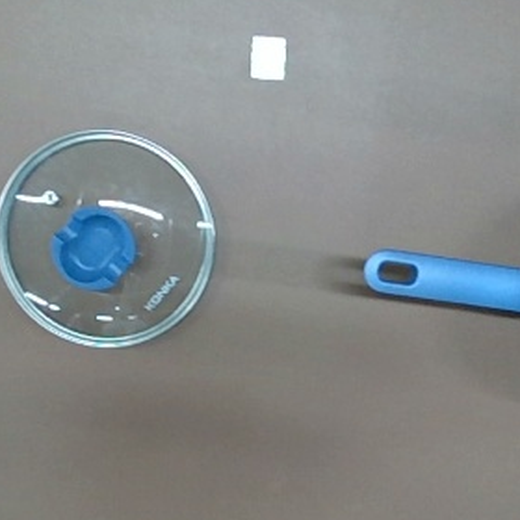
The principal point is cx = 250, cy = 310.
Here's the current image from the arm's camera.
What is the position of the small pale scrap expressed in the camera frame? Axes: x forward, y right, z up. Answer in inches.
21.5, 0.5, 7.6
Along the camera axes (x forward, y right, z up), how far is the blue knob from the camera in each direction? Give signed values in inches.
20.6, -4.5, 1.8
